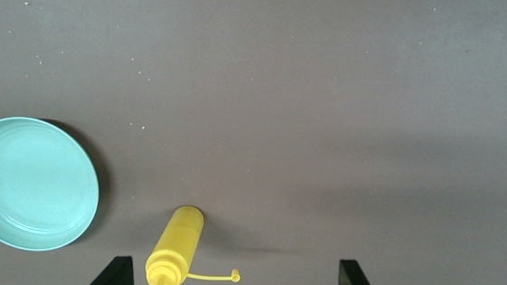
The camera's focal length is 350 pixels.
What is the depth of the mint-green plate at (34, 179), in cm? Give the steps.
Real size ~ 19.6 cm
Edges: (35, 118), (35, 250)
Apparent size = 250 - 118 = 132 px
Distance from the camera = focal length * real size / apparent size = 350 * 19.6 / 132 = 52.0 cm
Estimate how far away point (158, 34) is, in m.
0.470
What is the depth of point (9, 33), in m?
0.474
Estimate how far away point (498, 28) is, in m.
0.459
